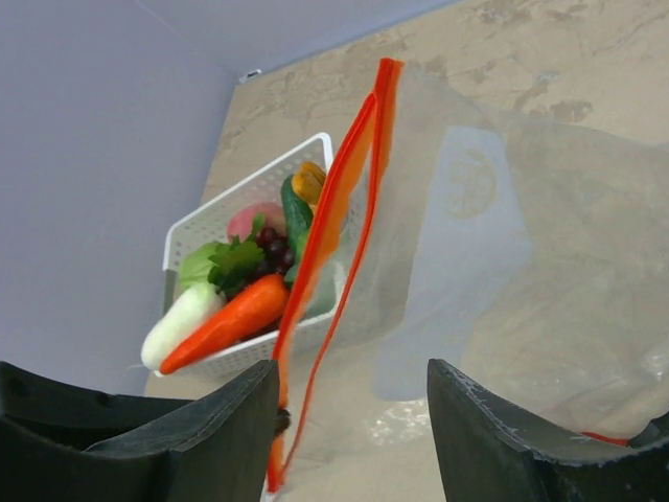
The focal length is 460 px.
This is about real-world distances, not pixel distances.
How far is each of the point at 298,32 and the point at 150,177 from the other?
326mm

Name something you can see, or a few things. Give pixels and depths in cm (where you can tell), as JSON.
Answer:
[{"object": "toy produce", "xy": [239, 303], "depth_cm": 46.8}, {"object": "clear crinkly zip-top bag", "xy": [553, 241]}]

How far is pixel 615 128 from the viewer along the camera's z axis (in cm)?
37.4

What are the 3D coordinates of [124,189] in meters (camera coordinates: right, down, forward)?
(-0.322, -0.094, 0.713)

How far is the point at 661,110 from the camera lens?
1.163ft

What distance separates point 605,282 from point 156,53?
73.1 cm

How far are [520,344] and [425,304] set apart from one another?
0.095 metres

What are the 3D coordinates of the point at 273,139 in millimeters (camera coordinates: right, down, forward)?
(-93, -170, 702)

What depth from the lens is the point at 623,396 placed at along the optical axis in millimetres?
309

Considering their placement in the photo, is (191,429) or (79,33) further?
(79,33)

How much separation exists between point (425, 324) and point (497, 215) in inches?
4.74

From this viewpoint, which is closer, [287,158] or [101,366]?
[287,158]

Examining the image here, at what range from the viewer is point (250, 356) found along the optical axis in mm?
514

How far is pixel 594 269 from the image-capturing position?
345 millimetres

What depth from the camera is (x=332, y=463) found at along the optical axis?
449 millimetres

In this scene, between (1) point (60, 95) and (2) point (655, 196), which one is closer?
(2) point (655, 196)

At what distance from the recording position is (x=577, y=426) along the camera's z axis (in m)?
0.321

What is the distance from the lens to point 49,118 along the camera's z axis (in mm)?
637
